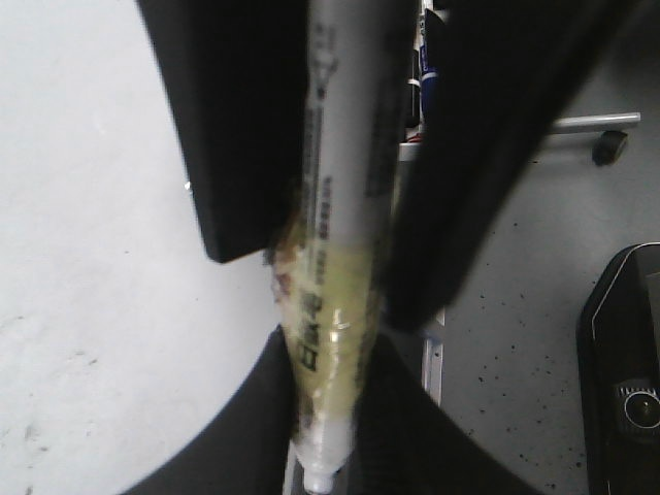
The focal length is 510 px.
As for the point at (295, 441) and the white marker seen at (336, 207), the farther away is the point at (295, 441).
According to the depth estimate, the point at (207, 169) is 0.076 m from the camera.
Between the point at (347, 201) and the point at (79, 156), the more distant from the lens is the point at (79, 156).
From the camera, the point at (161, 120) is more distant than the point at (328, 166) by 0.116 m.
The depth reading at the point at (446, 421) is 0.079 m.
